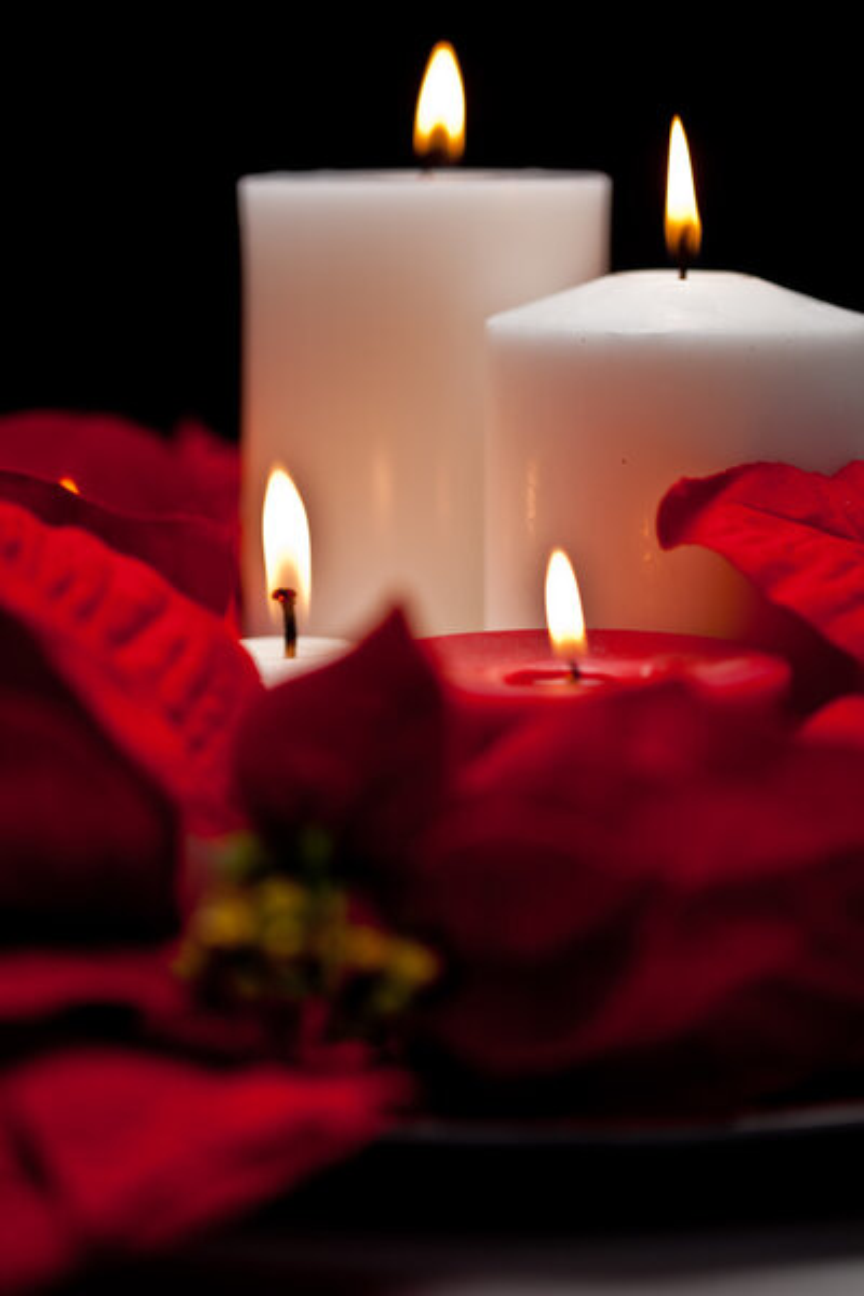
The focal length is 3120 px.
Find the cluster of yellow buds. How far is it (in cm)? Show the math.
Pixel: (299, 940)
Endpoints: (201, 899), (422, 990)
Apparent span = √((422 - 201)² + (990 - 899)²) = 239 px
Actual span ≈ 3.2 cm
Distance from the camera = focal length × actual span / apparent span = 3120 × 3.2 / 239 = 41.8 cm
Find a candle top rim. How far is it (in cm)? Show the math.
Pixel: (415, 173)
Endpoints: (238, 182), (610, 178)
Apparent span = √((610 - 238)² + (182 - 178)²) = 372 px
Actual span ≈ 7.2 cm
Distance from the camera = focal length × actual span / apparent span = 3120 × 7.2 / 372 = 60.4 cm
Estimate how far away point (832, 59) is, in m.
0.75
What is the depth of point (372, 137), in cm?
78.3
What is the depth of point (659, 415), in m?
0.53
